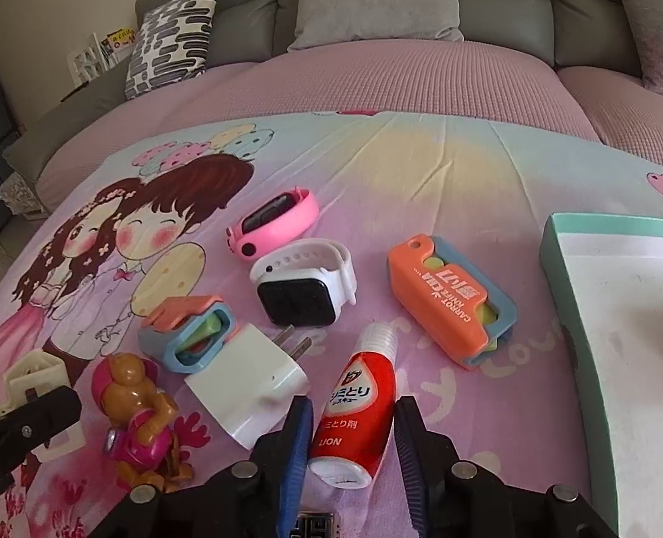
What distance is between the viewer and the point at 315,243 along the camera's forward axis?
0.19 meters

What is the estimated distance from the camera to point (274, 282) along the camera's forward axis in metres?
0.16

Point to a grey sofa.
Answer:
(503, 5)

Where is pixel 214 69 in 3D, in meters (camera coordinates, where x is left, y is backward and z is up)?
(0.363, -0.892, 0.631)

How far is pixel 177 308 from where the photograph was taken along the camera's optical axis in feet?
0.52

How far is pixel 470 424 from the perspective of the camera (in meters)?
0.12

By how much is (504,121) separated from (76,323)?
1.517 ft

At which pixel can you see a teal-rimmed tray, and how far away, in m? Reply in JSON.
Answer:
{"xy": [555, 258], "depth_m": 0.141}

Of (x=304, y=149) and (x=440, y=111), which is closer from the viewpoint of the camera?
(x=304, y=149)

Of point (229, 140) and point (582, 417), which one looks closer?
point (582, 417)

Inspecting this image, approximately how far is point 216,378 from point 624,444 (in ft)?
0.60

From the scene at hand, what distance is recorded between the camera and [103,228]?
0.30 meters

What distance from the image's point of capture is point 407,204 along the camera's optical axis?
222mm

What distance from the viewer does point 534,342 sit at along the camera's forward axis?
140 millimetres

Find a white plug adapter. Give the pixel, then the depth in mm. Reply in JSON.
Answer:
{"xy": [249, 385], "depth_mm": 132}

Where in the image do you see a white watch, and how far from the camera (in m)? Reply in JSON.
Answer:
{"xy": [305, 285], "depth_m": 0.159}

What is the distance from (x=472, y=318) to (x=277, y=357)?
0.278ft

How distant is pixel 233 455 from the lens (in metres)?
0.13

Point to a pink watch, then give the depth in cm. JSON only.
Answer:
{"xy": [271, 227], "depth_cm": 18.8}

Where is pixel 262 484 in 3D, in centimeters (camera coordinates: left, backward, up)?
(1.7, -6.7, -5.0)

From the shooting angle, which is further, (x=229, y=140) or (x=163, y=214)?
(x=229, y=140)

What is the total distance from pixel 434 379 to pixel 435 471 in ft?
0.25
